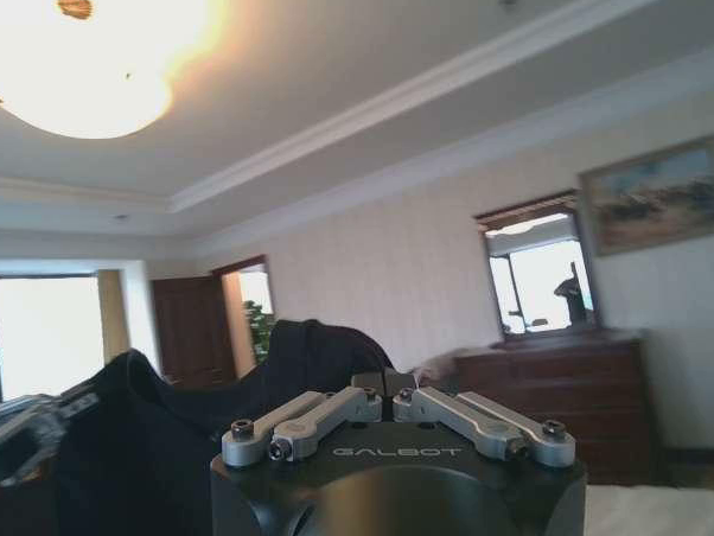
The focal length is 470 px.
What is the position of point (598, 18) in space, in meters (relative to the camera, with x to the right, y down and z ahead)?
(1.159, -1.200, 2.217)

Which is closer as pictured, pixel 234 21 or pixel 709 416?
pixel 234 21

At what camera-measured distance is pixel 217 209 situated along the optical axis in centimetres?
429.3

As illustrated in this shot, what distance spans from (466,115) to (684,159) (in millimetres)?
1354

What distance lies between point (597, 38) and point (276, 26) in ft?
5.302

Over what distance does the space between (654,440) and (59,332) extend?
4764 millimetres

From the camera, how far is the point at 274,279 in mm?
4802

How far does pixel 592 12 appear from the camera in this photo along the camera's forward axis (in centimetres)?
222.8

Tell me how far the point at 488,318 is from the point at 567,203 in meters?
1.009

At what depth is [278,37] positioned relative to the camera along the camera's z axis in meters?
2.124

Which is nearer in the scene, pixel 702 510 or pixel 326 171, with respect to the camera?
pixel 702 510

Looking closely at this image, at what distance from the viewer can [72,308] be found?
4.414 metres

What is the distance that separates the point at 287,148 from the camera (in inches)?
131.48

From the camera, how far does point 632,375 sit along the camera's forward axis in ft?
8.534

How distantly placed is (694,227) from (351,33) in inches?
91.90

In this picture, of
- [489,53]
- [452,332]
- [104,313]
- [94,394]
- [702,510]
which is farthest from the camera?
[104,313]

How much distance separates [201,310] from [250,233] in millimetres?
1023

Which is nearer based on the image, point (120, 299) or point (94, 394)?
point (94, 394)

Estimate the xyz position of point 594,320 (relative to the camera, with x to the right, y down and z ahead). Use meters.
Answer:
(1.607, 0.357, 3.106)

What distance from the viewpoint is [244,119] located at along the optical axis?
2.884 m

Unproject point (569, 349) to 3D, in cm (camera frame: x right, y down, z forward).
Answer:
(129.2, 49.3, 279.1)

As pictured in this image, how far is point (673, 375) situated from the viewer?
9.441ft

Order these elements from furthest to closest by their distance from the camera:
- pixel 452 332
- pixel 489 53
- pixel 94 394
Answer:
1. pixel 452 332
2. pixel 489 53
3. pixel 94 394
